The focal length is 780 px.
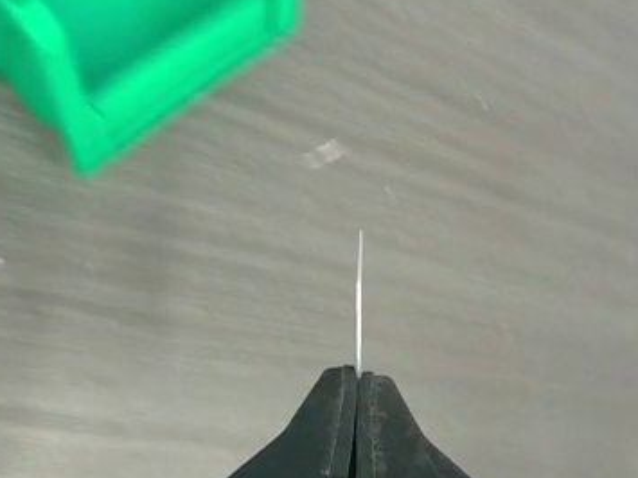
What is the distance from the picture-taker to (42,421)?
1.007ft

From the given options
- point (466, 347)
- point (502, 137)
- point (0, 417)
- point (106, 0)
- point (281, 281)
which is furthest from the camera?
point (502, 137)

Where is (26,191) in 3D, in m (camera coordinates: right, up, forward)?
(-0.116, 0.018, 0.317)

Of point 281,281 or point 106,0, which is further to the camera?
point 281,281

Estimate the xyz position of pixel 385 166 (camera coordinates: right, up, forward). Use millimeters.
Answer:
(35, 37, 409)

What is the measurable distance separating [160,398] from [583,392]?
0.27 metres

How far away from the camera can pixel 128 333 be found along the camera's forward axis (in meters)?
0.33

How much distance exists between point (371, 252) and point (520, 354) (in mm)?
116

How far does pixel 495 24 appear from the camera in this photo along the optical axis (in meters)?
0.46

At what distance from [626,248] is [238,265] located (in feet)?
0.91

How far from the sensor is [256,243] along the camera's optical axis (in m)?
0.36

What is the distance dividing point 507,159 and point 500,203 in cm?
2.8

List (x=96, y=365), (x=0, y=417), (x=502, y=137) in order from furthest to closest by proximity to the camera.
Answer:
(x=502, y=137) → (x=96, y=365) → (x=0, y=417)

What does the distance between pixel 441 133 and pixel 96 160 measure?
0.20m

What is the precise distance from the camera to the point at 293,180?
0.38m

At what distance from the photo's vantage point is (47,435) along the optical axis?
1.007 ft

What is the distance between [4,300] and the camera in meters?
0.31

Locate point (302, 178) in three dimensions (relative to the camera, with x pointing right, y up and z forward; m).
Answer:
(-0.007, 0.029, 0.382)

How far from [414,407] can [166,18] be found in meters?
0.22

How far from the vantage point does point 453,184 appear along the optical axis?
431 mm

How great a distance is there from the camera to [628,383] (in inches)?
19.08

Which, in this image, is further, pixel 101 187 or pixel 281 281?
pixel 281 281

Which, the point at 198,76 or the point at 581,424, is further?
the point at 581,424
